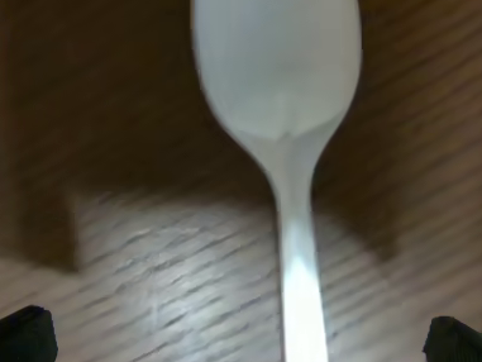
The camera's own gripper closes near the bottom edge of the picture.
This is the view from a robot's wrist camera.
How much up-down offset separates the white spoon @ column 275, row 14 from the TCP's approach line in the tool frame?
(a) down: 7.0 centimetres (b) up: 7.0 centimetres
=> (b)
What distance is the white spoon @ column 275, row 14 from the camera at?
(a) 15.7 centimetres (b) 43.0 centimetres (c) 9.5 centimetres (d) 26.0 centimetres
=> (c)
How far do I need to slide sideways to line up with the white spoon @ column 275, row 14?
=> Right: 0.9 centimetres
